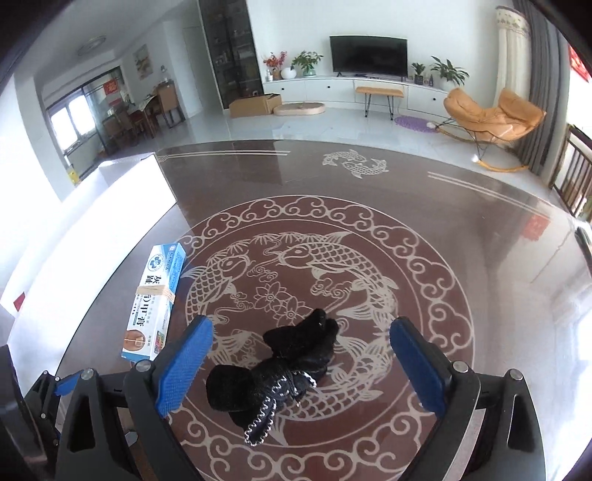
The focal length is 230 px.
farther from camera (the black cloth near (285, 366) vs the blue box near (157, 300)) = blue box
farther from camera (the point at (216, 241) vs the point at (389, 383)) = point at (216, 241)
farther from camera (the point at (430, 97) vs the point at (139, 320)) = point at (430, 97)
